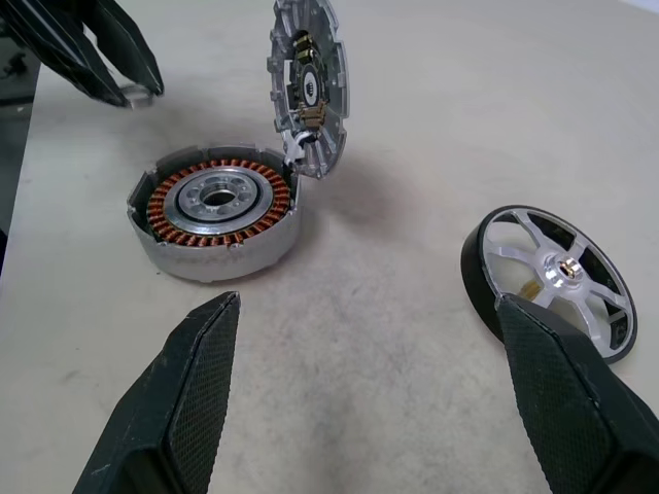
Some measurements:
Question: Of the spot at pixel (442, 419) and the spot at pixel (371, 200), which is a longer way from the camera?
Answer: the spot at pixel (371, 200)

Question: What's the distance between the spot at pixel (371, 200) and the spot at pixel (368, 314)?
Answer: 8 cm

Question: Camera-to-spot at pixel (519, 281) range?
Answer: 18 cm

Question: At what distance from the camera does the spot at pixel (405, 267) appear?
Answer: 19 cm

